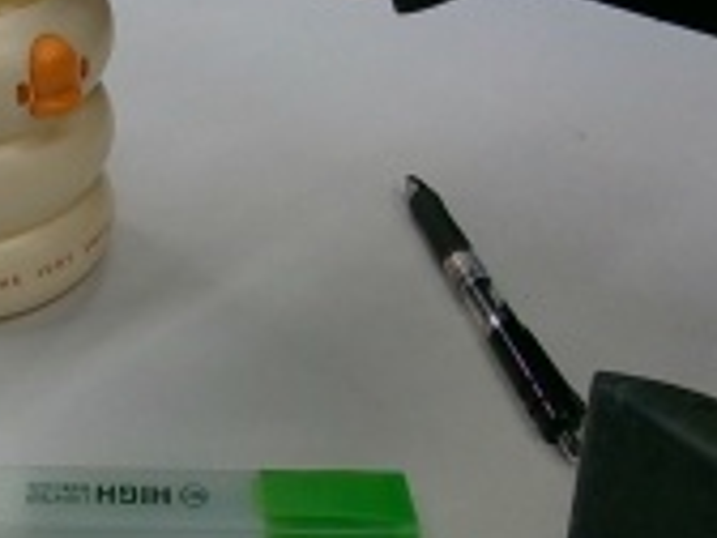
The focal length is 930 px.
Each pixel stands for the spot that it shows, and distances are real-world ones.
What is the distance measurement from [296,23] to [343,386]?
0.940ft

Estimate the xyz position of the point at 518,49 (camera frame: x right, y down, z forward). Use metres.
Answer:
(0.079, -0.113, 0.525)

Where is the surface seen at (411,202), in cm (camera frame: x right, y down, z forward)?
(1.9, -2.5, 37.6)

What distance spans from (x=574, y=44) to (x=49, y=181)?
1.141 ft

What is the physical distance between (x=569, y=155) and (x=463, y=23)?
0.143 metres

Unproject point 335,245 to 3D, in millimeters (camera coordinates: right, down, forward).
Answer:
(-10, -8, 356)

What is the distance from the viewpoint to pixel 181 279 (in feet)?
1.063

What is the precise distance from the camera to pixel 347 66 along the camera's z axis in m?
0.486

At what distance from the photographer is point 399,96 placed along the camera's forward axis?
1.527 ft

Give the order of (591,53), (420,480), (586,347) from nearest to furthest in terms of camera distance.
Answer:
(420,480), (586,347), (591,53)

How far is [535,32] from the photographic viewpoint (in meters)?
0.549

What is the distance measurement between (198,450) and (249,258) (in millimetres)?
98

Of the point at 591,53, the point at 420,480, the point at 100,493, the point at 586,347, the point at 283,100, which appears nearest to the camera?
the point at 100,493

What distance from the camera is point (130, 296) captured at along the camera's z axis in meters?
0.312

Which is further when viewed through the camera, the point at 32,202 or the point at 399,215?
the point at 399,215

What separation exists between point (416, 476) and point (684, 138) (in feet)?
0.853

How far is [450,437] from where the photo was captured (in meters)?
0.283

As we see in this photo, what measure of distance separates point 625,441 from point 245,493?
0.155 metres

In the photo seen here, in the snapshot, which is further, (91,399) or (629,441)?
(91,399)

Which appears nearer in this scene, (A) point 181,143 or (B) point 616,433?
(B) point 616,433

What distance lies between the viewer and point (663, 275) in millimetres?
372

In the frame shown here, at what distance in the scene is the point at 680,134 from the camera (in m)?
0.467

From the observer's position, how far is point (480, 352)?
319mm
